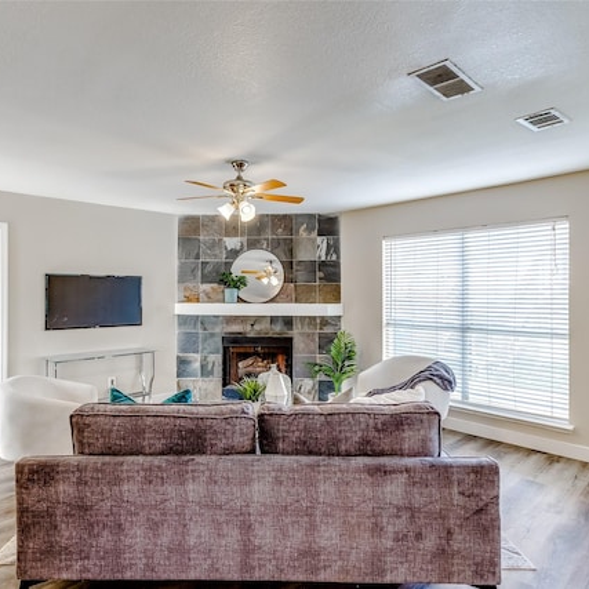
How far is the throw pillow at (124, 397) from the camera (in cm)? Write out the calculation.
Edge pixels: (110, 388), (136, 403)
Actual size ≈ 16.5 cm
Apparent size = √((136 − 110)² + (403 − 388)²) = 30 px
Focal length ≈ 450 px
Depth = focal length × actual size ÷ apparent size = 450 × 16.5 ÷ 30 = 247.5 cm
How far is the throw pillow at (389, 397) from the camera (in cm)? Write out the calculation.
Edge pixels: (350, 403), (424, 390)
Actual size ≈ 38.7 cm
Apparent size = √((424 − 350)² + (403 − 390)²) = 75 px
Depth = focal length × actual size ÷ apparent size = 450 × 38.7 ÷ 75 = 232.2 cm
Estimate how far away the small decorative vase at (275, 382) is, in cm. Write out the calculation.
Edge pixels: (275, 364), (275, 404)
Actual size ≈ 29.1 cm
Apparent size = 404 − 364 = 40 px
Depth = focal length × actual size ÷ apparent size = 450 × 29.1 ÷ 40 = 327.4 cm
